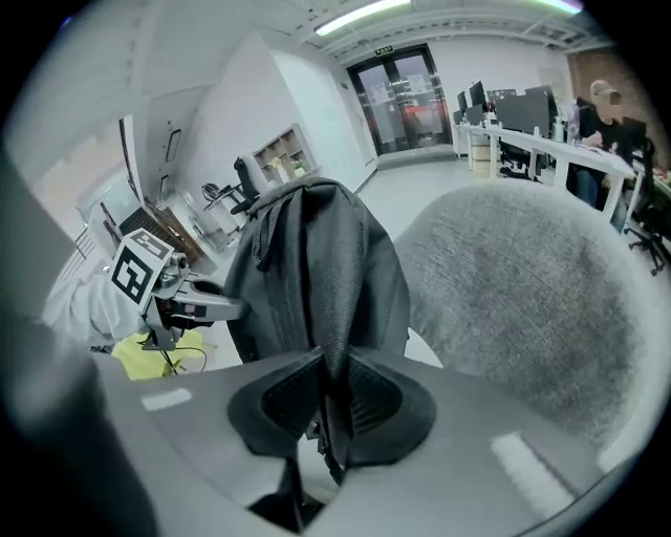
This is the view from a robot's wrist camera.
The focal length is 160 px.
Is the surface at (x=405, y=187) nearer than 3 ft to the camera or not?
(A) No (B) Yes
A
Distance of the surface at (x=418, y=188) from the lens?
(A) 4.3 ft (B) 6.6 ft (C) 15.8 ft (D) 10.2 ft
B
Which object lies further away from the lens, the surface at (x=350, y=151) or the surface at (x=286, y=123)?
(A) the surface at (x=286, y=123) (B) the surface at (x=350, y=151)
B
Work out how far the surface at (x=199, y=360) is from the camera's viewpoint.
(A) 2.1 ft (B) 1.3 ft (C) 3.4 ft
C
Any idea how far the surface at (x=405, y=187) is from the surface at (x=199, y=360)?
(A) 4.0 ft (B) 2.4 ft (C) 6.6 ft (D) 10.9 ft
D
